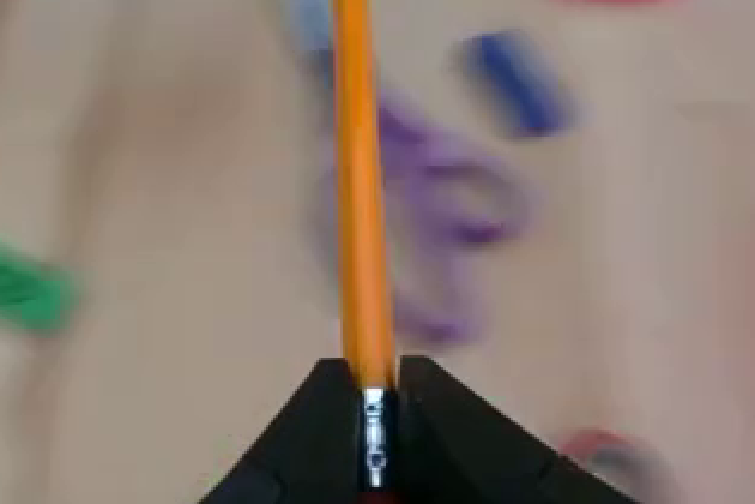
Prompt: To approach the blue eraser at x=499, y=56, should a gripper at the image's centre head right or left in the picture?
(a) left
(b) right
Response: (b)

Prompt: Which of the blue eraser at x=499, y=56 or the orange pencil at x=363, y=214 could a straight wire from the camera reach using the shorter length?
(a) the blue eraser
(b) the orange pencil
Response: (b)

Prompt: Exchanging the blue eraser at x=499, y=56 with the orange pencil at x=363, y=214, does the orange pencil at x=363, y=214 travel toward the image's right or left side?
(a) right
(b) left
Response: (a)

